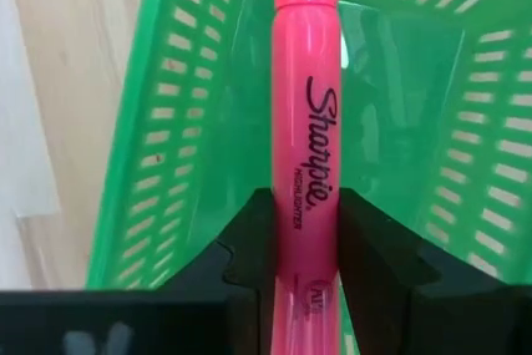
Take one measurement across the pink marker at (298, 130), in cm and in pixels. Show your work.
True size ≈ 1.5 cm
Edges: (272, 130), (339, 130)
Apparent size = 339 − 272 = 67 px
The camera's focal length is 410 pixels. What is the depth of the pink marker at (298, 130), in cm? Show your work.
Distance = focal length × true size ÷ apparent size = 410 × 1.5 ÷ 67 = 9.2 cm
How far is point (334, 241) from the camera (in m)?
0.092
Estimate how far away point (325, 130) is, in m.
0.089
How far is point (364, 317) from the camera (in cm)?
7.9
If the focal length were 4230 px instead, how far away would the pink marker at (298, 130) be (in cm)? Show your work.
Distance = focal length × true size ÷ apparent size = 4230 × 1.5 ÷ 67 = 94.7 cm
